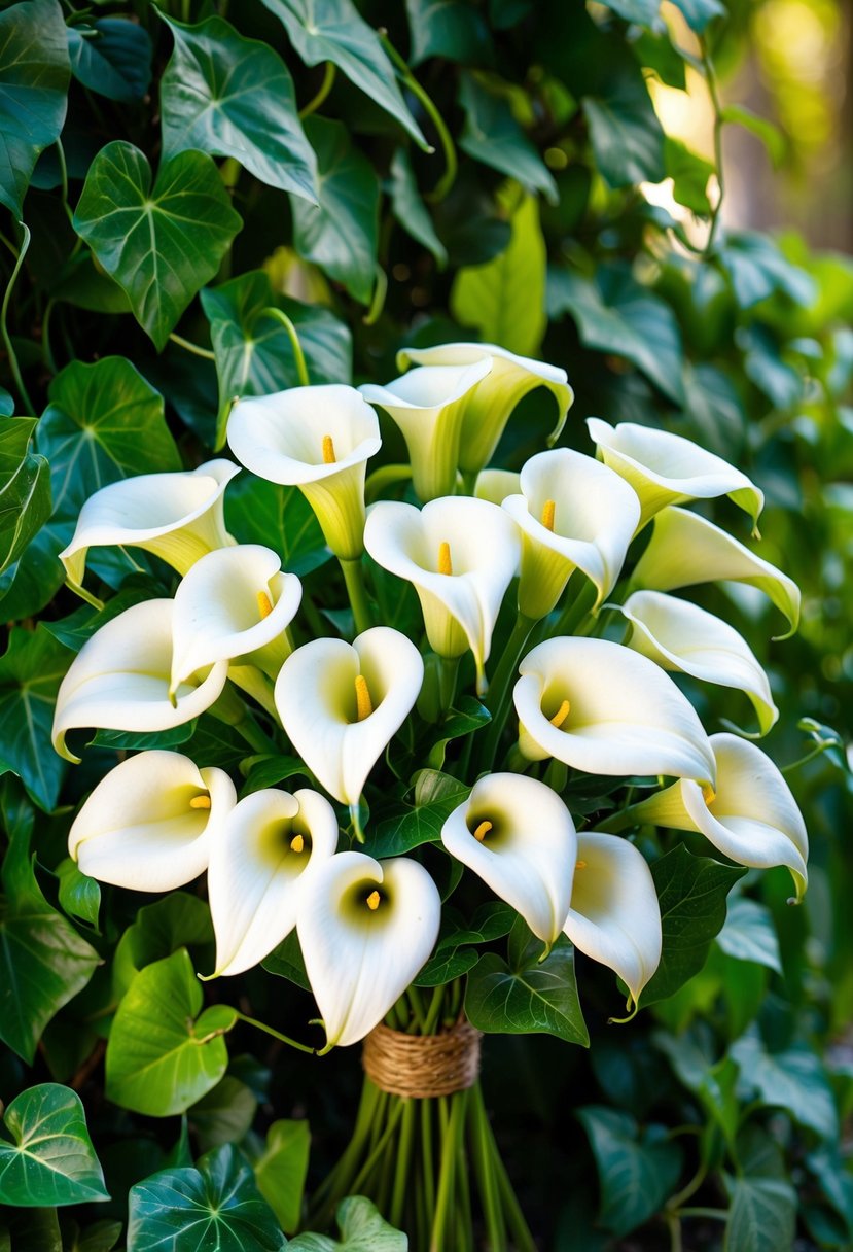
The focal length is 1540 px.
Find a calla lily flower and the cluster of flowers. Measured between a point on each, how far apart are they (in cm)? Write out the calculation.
Calla lily flower: pixel (608, 713), depth ≈ 76.8 cm
Cluster of flowers: pixel (385, 676), depth ≈ 78.4 cm
Difference across the image ≈ 11.3 cm
Depth difference = 78.4 - 76.8 = 1.6 cm
Distance = sqrt(difference across the image^2 + depth difference^2) = sqrt(11.3^2 + 1.6^2) = 11.4 cm
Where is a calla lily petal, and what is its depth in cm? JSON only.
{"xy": [464, 558], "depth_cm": 79.2}
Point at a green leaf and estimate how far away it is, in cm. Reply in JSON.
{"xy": [156, 228], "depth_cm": 87.4}
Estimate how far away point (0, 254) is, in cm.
92.0
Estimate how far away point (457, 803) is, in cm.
77.4
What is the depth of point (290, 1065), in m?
1.091
